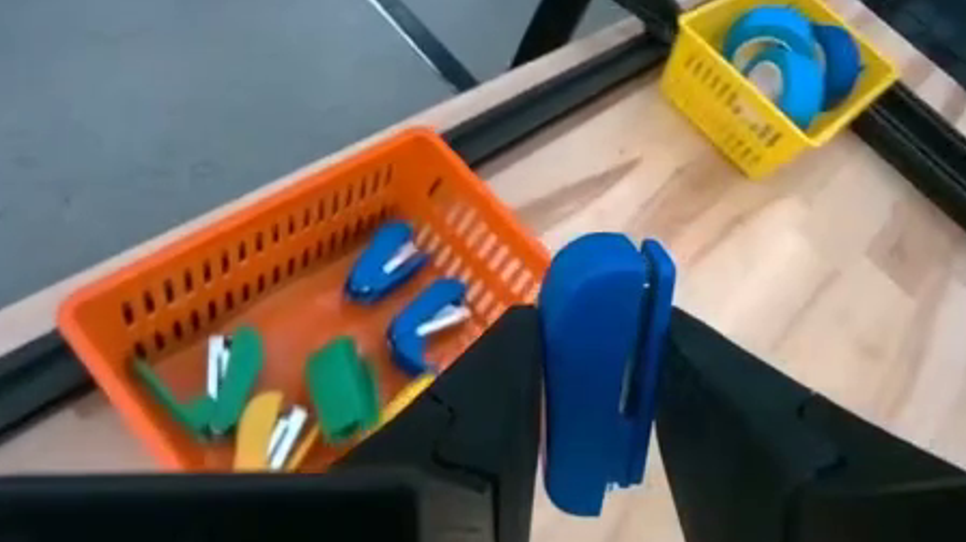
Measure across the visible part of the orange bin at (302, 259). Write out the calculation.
Real size ≈ 15.2 cm
Edge pixels: (124, 416), (520, 222)
Size in pixels = sqrt((520 - 124)^2 + (416 - 222)^2) = 441 px
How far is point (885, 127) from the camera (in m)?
0.52
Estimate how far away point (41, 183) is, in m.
1.15
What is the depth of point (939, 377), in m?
0.41
